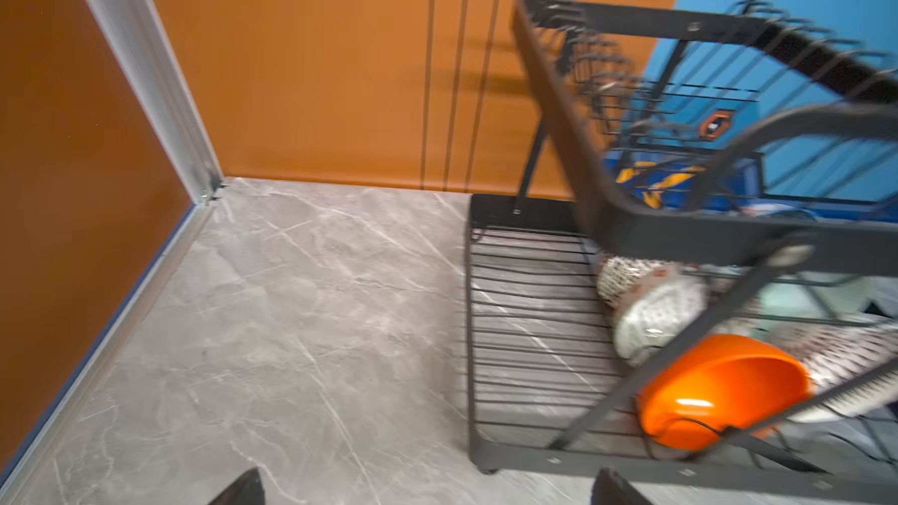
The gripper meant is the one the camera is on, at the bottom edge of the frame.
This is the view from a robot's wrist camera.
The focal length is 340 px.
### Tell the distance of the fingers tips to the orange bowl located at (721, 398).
13.1 inches

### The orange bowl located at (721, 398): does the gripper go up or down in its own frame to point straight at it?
down

